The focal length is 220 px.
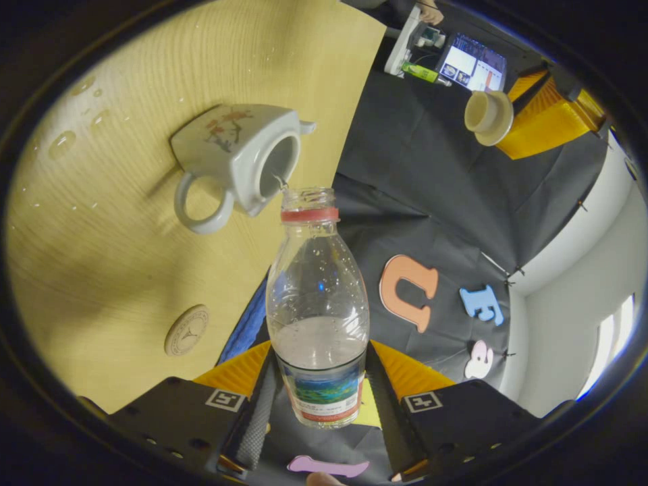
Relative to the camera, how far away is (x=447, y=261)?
1.023 m

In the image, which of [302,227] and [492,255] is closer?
[302,227]

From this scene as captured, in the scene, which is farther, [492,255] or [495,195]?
[492,255]

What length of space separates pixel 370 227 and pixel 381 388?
0.915 metres

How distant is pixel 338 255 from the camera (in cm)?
10.5

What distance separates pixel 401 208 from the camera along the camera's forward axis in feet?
3.689

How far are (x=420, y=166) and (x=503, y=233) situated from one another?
0.734 metres

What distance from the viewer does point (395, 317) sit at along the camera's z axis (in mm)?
765

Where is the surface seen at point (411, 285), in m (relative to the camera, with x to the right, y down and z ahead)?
(0.379, 0.206, 0.869)

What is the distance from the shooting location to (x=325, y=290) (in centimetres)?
9.9

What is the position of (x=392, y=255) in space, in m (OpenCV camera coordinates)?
(0.300, 0.061, 0.913)

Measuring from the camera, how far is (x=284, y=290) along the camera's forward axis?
103 mm

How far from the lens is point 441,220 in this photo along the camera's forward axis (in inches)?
44.01

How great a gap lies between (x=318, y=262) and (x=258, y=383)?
2.98 inches

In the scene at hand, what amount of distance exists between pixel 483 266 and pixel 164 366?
1.614 metres

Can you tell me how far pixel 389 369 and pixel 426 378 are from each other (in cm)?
2.1

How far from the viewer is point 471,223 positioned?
104.6 centimetres

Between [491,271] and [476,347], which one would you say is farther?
[491,271]

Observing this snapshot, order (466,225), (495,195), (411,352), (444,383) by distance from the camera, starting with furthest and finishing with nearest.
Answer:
(466,225)
(495,195)
(411,352)
(444,383)

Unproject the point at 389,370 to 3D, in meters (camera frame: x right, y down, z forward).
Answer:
(0.034, 0.076, 0.091)

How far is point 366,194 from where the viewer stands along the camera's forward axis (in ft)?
3.595

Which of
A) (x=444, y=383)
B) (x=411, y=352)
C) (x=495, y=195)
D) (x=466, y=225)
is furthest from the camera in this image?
(x=466, y=225)

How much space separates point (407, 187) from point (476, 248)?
696 mm
